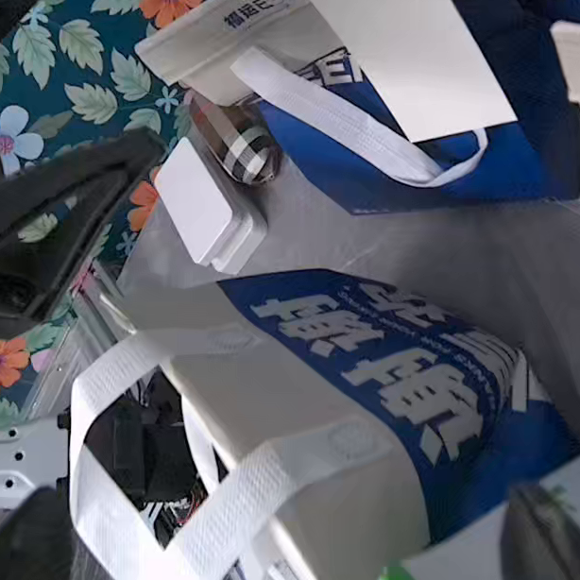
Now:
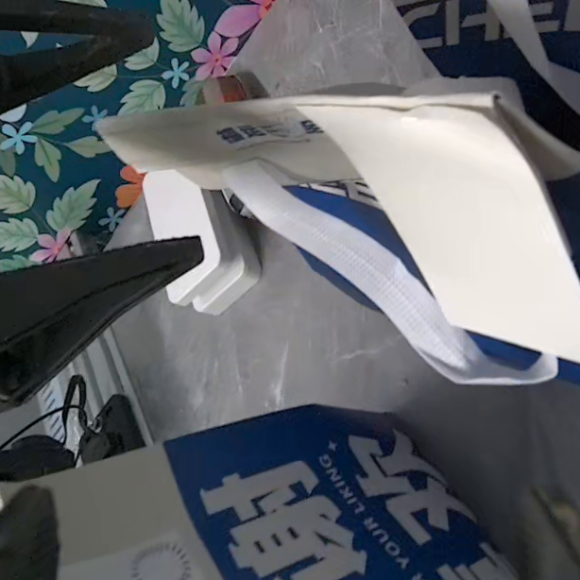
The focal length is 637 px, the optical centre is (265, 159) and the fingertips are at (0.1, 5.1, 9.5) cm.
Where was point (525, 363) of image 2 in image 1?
[466, 153]
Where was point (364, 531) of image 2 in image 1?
[379, 323]
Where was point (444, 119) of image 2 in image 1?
out of view
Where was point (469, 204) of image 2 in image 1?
[395, 8]
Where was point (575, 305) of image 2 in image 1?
[488, 83]
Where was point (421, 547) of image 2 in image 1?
[425, 328]
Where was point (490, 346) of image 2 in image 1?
[441, 151]
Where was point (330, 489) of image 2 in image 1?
[349, 307]
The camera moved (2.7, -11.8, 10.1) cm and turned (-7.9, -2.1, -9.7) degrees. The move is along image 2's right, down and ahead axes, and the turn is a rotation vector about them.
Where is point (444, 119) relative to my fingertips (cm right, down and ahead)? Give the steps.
Same point in image 1: out of view, so can't triangulate
Depth ≈ 18.2 cm
Right of the camera = (x - centre x) × depth / focal length = (444 - 265) × 18.2 / 637 = 5.1 cm
Down from the camera = (y - centre y) × depth / focal length = (119 - 159) × 18.2 / 637 = -1.1 cm
Offset = (right, down, depth) - fingertips = (5.1, -1.1, 18.2) - (0.1, 5.1, 9.5) = (5.0, -6.2, 8.7) cm
Would closing now pinch that exact spot? no
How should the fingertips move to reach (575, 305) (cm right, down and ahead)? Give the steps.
Same point in image 1: (488, 83)
Lens distortion: small
Corrected for the turn = (488, 83) rotated by (7.9, 2.1, 9.7) degrees = (537, 33)
Shift in y = 33 - 305 = -272 px
Pixels from centre = 33 - 159 = -126 px
Depth = (focal length × move down - pixels from centre × move ahead) / shift = (637 × (-11.8) - (-126) × 10.1) / (-272) = (-7516.6 - (-1272.6)) / (-272) = -6244 / (-272) = 23.0 cm
Right of the camera ≈ 11.2 cm
Down from the camera ≈ 4.9 cm
Offset = (right, down, depth) - fingertips = (11.2, 4.9, 23.0) - (0.1, 5.1, 9.5) = (11.1, -0.2, 13.5) cm
Would closing now pinch that exact spot? no
